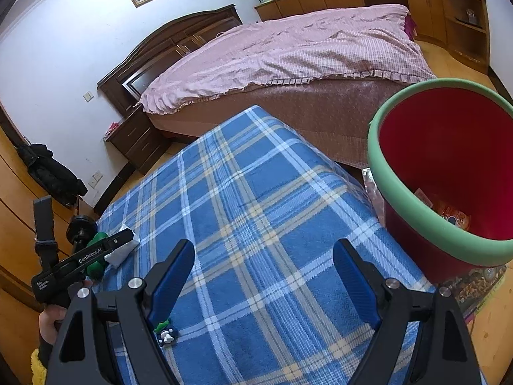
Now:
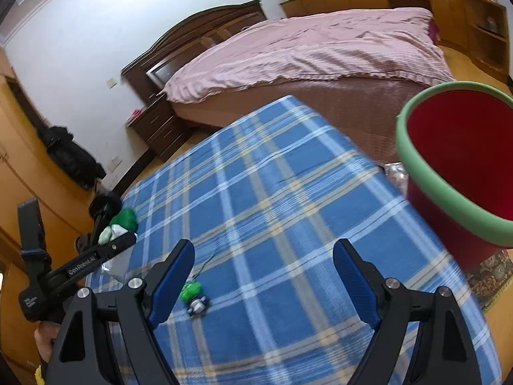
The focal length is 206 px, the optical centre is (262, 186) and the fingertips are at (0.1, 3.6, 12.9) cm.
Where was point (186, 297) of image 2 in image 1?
[157, 328]
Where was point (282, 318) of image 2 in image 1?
[247, 352]
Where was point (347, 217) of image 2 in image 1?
[310, 246]
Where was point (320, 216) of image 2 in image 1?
[282, 244]
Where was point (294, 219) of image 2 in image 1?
[255, 248]
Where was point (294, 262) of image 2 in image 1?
[255, 295]
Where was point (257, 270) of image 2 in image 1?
[219, 302]
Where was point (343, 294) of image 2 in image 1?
[306, 331]
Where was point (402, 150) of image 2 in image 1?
[374, 164]
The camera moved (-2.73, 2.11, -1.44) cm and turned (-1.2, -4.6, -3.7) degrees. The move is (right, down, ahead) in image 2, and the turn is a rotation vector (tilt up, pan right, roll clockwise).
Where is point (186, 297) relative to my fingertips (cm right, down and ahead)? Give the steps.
In image 1: (157, 328)
Lens distortion: too large to triangulate
Depth ~ 17.3 cm
Right of the camera ~ -7.5 cm
Down from the camera ~ 11.0 cm
Offset = (right, down, depth) - fingertips = (-7.5, 11.0, 17.3) - (0.1, 3.6, 12.9) = (-7.6, 7.4, 4.4) cm
Between the fingers? no
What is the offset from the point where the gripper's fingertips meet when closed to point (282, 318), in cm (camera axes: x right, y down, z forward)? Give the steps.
In image 1: (247, 352)
Lens distortion: too large to triangulate
Depth ~ 14.3 cm
Right of the camera ~ 1.6 cm
Down from the camera ~ 10.8 cm
Offset = (right, down, depth) - fingertips = (1.6, 10.8, 14.3) - (0.1, 3.6, 12.9) = (1.5, 7.2, 1.4) cm
Between the fingers? no
